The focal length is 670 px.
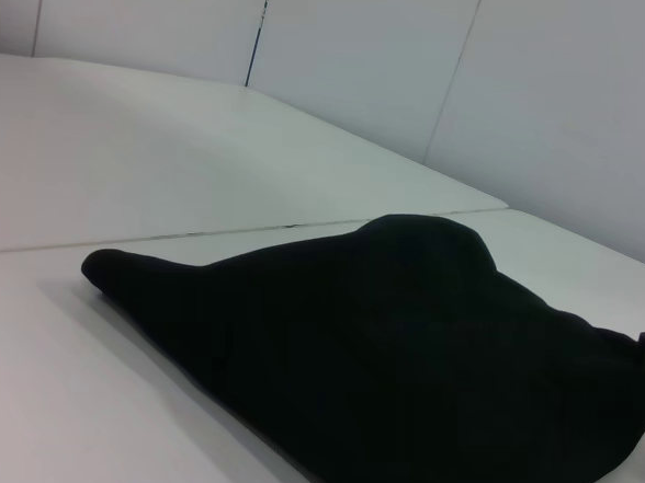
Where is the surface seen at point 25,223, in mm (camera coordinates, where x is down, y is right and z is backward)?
(-11, -191, -430)

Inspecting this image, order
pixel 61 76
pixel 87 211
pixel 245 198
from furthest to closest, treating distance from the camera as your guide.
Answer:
1. pixel 61 76
2. pixel 245 198
3. pixel 87 211

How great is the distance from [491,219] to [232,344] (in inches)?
21.50

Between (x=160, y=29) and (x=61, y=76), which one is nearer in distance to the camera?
(x=61, y=76)

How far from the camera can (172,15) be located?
3.465 feet

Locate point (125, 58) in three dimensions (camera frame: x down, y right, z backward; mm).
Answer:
(-284, -304, -1034)

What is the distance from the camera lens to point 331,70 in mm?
1110

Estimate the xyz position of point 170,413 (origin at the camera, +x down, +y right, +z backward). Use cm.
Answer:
(7.5, -6.6, -29.2)

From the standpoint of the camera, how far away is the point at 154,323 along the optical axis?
352mm

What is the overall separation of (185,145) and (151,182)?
0.520 feet

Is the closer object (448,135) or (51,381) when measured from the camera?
(51,381)

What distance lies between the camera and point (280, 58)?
116.8 cm

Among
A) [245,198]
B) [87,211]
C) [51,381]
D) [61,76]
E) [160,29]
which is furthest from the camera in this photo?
[160,29]

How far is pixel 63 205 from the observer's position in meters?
0.476

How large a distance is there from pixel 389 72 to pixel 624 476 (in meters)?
0.797

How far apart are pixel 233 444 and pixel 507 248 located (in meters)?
0.500

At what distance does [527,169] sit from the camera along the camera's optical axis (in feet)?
3.081

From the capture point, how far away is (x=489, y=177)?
972mm

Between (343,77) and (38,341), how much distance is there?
33.92 inches

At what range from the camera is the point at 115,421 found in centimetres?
27.8

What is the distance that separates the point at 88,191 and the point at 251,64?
0.739m

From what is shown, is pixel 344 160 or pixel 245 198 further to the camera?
pixel 344 160

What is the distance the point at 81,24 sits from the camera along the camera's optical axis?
38.07 inches
